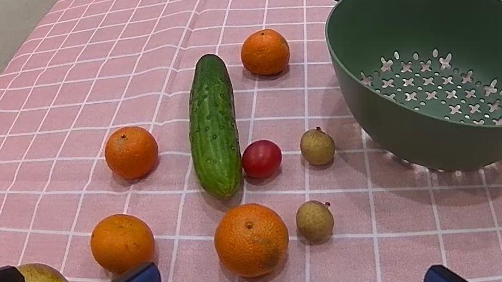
Operator: So how far away from us is the cucumber at (216, 154) in this picture? Answer in centimeters.
Robot: 28.8
Operator: is the cucumber at (216, 154) thinner than 5 cm across
Write 1 for yes and 0 for no.
Robot: 1
Operator: Which has more distance from the camera: the small red tomato at (261, 159) or the large orange at (252, 237)?
Robot: small red tomato
Operator: Any idea how wide the large orange at (252, 237) is? Answer in centimeters.
Robot: 4.6
Operator: What depth would a depth sensor at the camera report for the green colander at (451, 78)? Answer in centimeters.
Robot: 37.9
